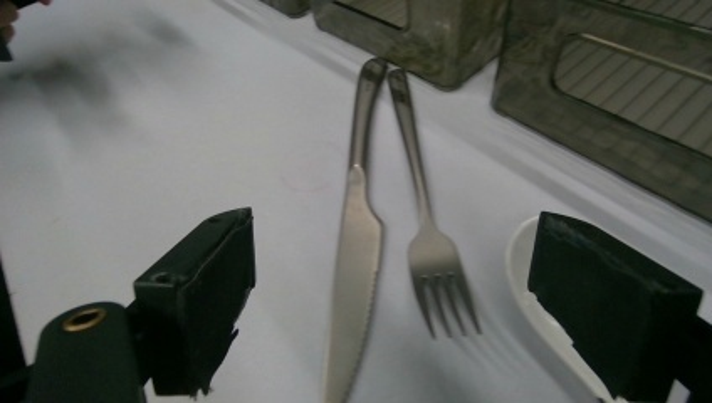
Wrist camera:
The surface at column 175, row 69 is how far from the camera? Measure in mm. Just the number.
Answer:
305
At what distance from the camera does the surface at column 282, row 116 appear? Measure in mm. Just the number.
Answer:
248
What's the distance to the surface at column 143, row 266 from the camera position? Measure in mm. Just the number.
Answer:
194
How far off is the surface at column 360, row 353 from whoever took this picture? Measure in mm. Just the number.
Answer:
150
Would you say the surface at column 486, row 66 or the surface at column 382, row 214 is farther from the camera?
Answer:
surface at column 486, row 66
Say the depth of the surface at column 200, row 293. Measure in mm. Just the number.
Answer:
69
